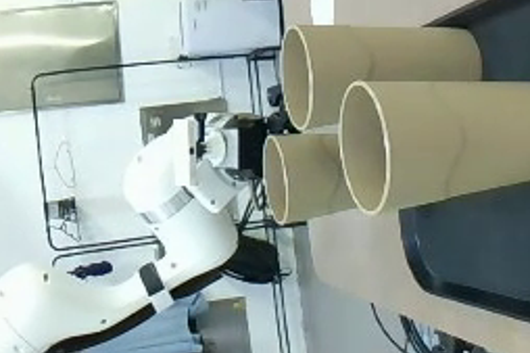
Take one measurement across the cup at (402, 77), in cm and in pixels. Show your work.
Physical size ≈ 16.8 cm
Edges: (282, 77), (478, 77)
Apparent size = 478 − 282 = 196 px
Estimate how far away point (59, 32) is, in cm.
408.7
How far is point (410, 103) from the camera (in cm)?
45.6
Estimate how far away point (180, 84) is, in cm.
430.7
